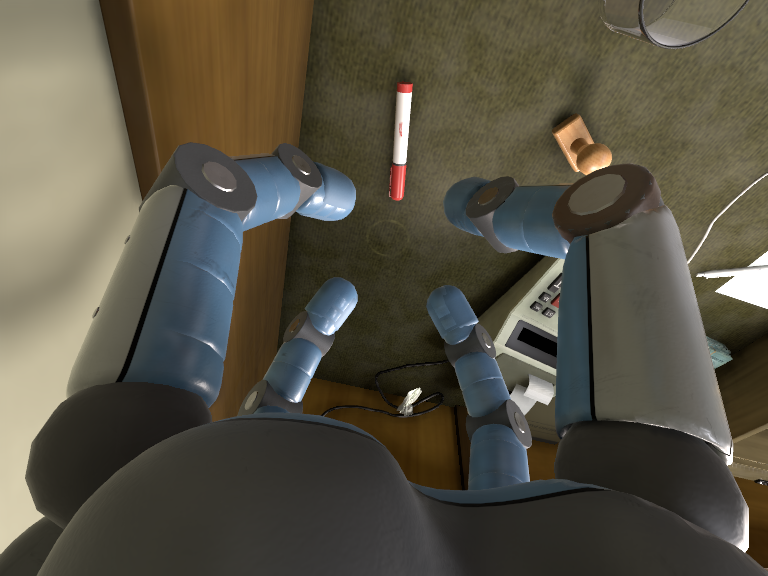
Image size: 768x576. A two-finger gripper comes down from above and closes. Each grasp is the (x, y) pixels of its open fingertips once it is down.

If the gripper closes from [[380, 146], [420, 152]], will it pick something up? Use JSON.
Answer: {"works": true}

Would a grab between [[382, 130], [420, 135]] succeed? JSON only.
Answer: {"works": true}

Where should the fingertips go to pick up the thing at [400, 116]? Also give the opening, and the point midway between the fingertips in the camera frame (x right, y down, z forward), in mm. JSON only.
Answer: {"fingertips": [[385, 143], [415, 145]], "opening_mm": 37, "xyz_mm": [21, -177, 418]}

